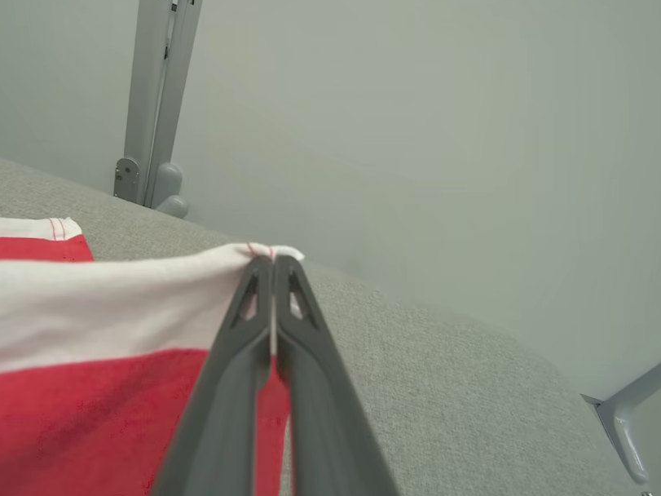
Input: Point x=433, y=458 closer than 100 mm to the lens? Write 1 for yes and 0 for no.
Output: 0
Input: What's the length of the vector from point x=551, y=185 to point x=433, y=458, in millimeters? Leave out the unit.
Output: 492
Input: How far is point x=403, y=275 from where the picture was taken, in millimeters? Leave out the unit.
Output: 708
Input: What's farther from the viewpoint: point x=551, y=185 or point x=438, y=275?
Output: point x=438, y=275
